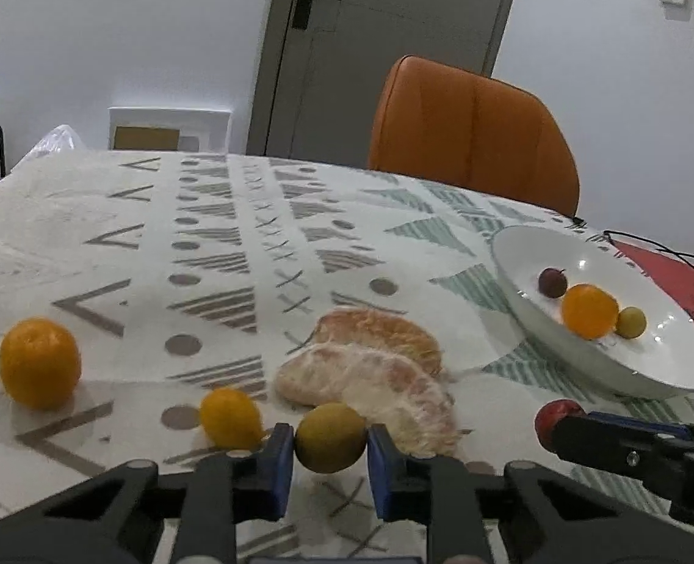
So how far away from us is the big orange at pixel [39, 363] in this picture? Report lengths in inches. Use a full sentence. From the viewpoint of this photo, the big orange at pixel [39, 363] is 5.9 in away.
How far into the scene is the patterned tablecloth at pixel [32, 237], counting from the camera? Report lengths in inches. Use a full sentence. The range from the camera to the patterned tablecloth at pixel [32, 237] is 10.6 in.
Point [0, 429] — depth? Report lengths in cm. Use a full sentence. Point [0, 429] is at a depth of 14.3 cm.
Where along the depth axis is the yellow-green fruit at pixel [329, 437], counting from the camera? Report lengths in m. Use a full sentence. The yellow-green fruit at pixel [329, 437] is at a depth of 0.137 m.
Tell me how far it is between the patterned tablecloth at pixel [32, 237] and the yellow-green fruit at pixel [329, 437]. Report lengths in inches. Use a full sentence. The patterned tablecloth at pixel [32, 237] and the yellow-green fruit at pixel [329, 437] are 10.7 in apart.
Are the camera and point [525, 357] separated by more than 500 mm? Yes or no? no
